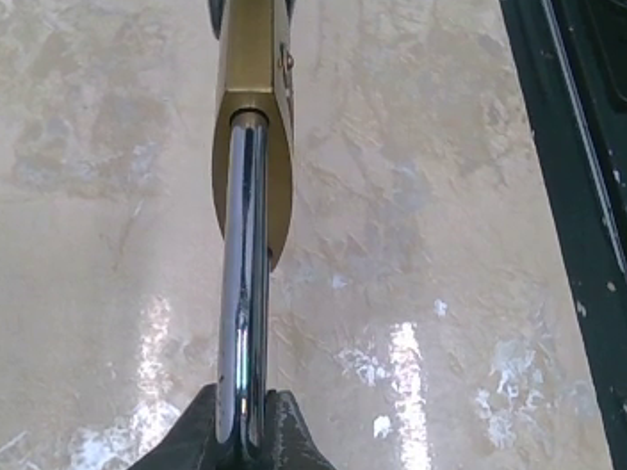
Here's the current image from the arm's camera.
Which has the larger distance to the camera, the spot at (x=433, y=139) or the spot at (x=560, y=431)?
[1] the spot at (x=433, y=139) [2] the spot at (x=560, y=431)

1

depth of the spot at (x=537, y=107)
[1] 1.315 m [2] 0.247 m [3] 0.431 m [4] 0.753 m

3

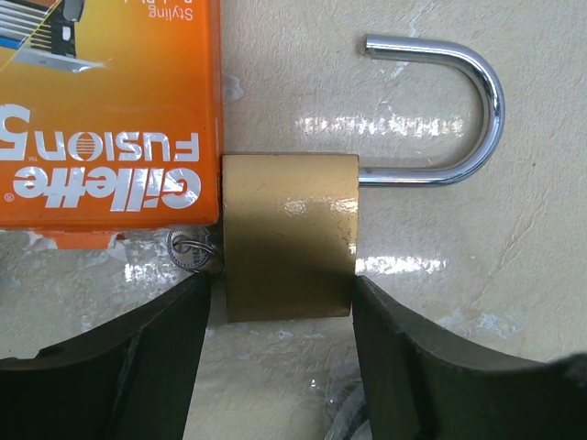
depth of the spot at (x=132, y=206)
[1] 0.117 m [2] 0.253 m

1

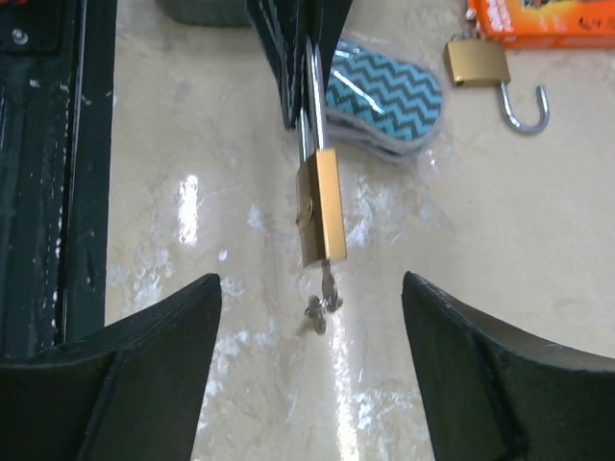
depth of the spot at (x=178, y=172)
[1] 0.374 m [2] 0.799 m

1

